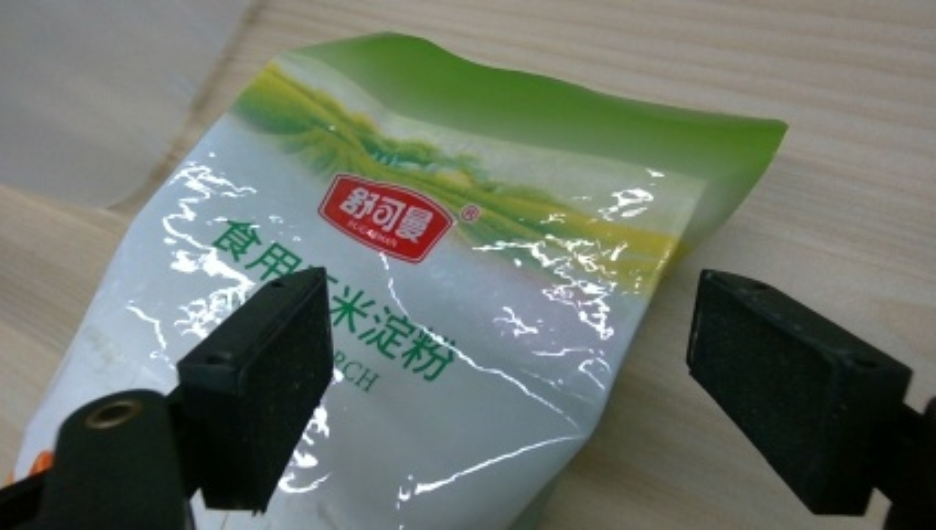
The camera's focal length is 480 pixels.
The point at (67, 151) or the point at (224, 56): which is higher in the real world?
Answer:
point at (67, 151)
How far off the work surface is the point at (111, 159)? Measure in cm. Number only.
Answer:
2.2
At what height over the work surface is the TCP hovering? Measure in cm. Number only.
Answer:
3.7
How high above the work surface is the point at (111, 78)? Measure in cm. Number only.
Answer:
3.2
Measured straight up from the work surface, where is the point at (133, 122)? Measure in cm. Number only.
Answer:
1.9
